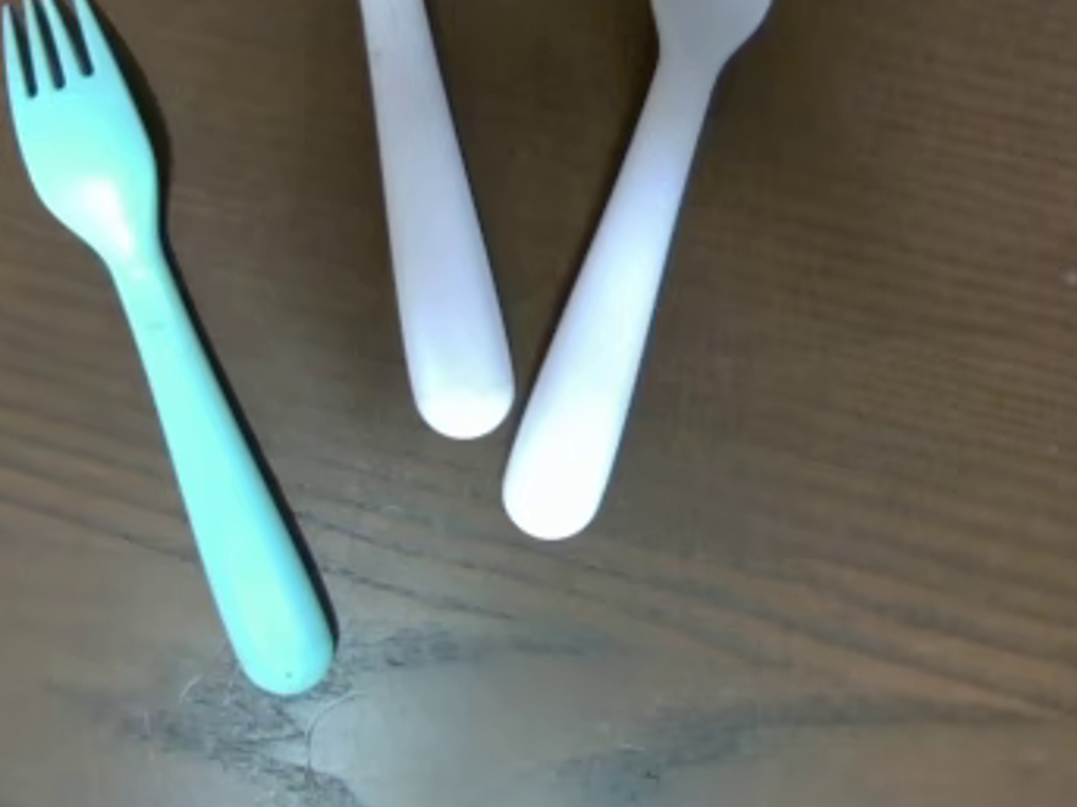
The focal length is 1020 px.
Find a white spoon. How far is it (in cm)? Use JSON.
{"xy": [695, 7], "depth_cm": 20.7}
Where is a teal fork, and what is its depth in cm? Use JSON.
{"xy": [83, 139], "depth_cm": 20.7}
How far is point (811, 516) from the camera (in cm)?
23.2
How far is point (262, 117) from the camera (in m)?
0.22
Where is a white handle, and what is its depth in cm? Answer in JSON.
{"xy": [450, 318], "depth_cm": 21.6}
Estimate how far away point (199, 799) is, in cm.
24.4
